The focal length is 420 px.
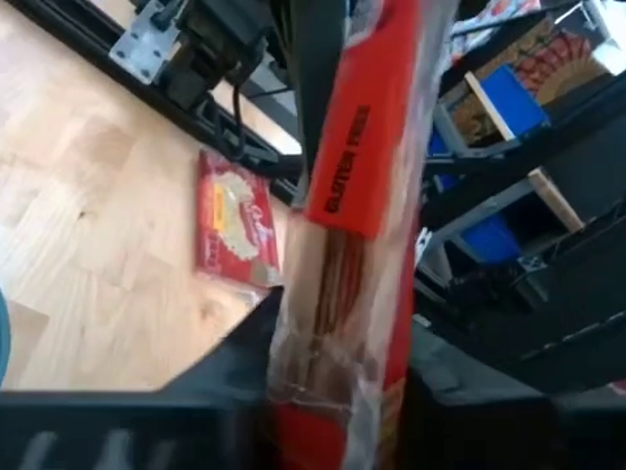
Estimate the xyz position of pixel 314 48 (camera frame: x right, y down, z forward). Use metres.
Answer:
(0.000, -0.039, 0.090)

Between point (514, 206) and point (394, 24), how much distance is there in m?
3.041

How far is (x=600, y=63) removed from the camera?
3293 millimetres

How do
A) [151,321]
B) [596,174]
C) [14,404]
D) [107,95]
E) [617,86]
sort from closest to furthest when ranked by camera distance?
[14,404], [151,321], [107,95], [617,86], [596,174]

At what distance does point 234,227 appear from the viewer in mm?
437

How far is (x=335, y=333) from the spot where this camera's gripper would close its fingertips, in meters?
0.051

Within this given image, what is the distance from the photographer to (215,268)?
39.2 centimetres

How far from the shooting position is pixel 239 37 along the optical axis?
0.425 metres

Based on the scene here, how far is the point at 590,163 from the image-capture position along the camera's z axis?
2781mm

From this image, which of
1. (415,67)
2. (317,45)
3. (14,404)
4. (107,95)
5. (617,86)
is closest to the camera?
(14,404)

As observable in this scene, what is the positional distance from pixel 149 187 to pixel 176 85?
0.450 ft

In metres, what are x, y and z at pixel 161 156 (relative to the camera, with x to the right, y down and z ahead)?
(-0.159, -0.083, 0.432)

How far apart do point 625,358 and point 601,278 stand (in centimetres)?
35.1

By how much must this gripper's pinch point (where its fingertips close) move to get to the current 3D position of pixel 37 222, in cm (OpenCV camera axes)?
(-20.2, -2.9, 18.1)

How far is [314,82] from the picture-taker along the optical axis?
0.090 meters

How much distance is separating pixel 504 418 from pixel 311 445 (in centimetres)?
2.7

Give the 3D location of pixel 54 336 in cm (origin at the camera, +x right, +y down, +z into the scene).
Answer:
(-16.8, 6.6, 25.9)

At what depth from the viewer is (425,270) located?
75.9 cm

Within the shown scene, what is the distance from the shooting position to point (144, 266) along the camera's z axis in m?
0.342

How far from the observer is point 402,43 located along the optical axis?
0.207 feet

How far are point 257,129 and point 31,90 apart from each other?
30.7 centimetres

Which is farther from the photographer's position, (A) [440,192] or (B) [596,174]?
(B) [596,174]

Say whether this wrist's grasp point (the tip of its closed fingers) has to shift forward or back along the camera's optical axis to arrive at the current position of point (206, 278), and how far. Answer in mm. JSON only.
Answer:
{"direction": "forward", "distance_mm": 277}

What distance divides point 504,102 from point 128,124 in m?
3.132

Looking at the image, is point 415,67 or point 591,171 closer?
point 415,67

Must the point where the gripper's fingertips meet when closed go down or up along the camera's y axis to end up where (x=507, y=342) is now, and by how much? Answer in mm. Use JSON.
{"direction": "down", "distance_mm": 496}

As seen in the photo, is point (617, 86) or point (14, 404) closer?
point (14, 404)
